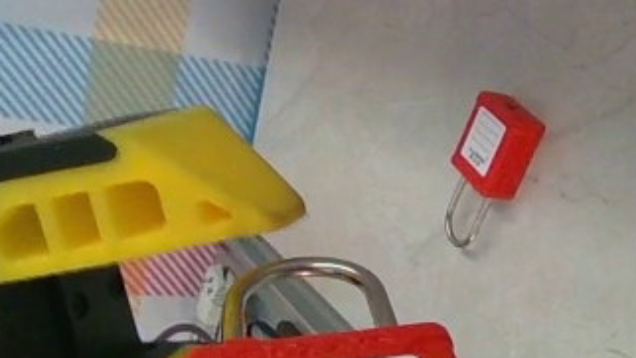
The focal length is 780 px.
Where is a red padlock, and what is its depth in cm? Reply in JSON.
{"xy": [500, 139], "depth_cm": 39.5}
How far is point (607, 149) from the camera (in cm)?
35.7
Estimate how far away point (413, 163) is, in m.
0.507
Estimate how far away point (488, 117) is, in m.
0.405
